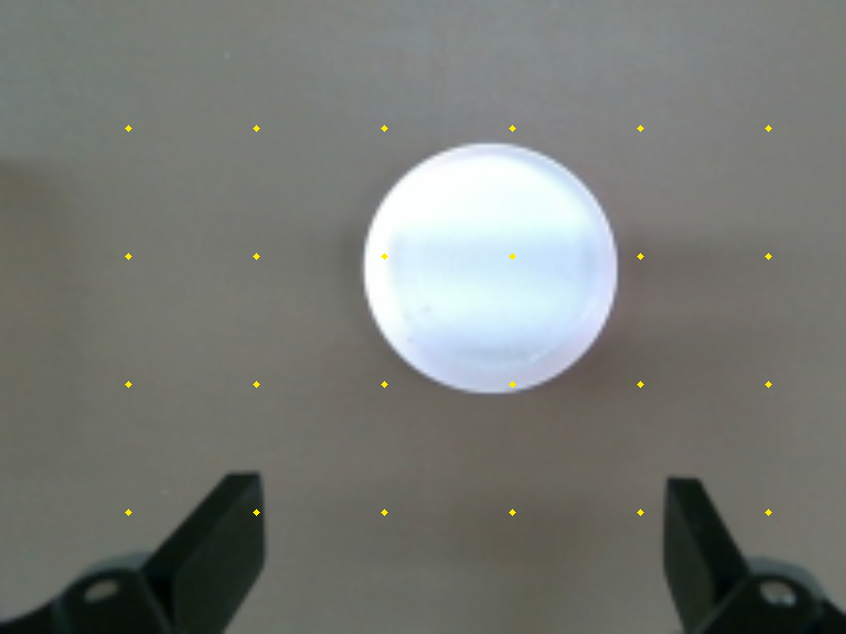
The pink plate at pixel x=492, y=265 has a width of 18.8 cm.
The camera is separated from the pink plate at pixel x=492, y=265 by 51.8 cm.
